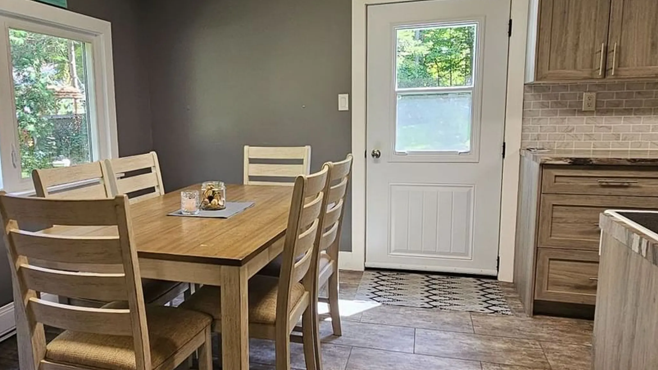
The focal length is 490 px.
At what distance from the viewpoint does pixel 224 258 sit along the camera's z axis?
4.55ft

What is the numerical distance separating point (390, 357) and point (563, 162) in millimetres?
1416

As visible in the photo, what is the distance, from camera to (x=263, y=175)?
301 centimetres

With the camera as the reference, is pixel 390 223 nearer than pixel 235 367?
No

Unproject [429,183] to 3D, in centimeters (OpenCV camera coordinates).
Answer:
(68, -2, 358)

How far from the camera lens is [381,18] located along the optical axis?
346 centimetres

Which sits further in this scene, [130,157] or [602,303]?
[130,157]

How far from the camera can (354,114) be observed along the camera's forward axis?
3557 millimetres

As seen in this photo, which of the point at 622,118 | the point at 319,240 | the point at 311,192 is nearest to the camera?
the point at 311,192

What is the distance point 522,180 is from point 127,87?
2.88 metres

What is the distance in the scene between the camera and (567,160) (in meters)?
2.84

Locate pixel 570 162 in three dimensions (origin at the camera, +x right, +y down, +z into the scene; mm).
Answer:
(1272, -123, 2834)

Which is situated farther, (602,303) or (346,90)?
(346,90)

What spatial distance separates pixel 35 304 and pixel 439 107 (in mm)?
2835

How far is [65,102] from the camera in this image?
299 cm

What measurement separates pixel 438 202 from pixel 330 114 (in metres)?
1.00

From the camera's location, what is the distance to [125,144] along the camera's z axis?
353 centimetres

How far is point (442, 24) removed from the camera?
11.2 feet

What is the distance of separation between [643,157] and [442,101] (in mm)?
1180

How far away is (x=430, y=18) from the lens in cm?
341

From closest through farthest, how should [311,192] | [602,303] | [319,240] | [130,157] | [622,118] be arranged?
1. [602,303]
2. [311,192]
3. [319,240]
4. [130,157]
5. [622,118]

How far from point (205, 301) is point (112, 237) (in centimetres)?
66

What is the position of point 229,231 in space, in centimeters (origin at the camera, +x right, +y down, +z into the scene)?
(-37, 17, 171)
